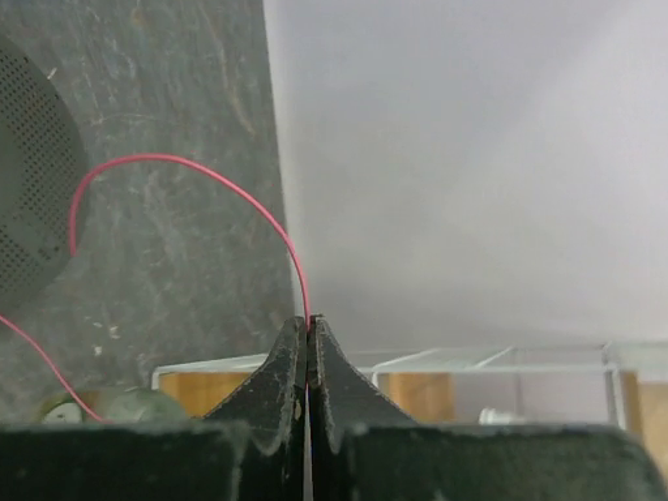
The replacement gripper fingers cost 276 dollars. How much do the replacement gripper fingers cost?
276 dollars
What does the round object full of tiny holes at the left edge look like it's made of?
Perforated metal or plastic
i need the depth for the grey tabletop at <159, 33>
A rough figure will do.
About 577 millimeters
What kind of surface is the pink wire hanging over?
It is over a dark grey, scuffed surface next to a plain pale area.
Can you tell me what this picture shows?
A dark two-fingered gripper holds a thin pink wire over a scuffed grey surface, with a round perforated object at the left and a white-framed structure near the bottom.
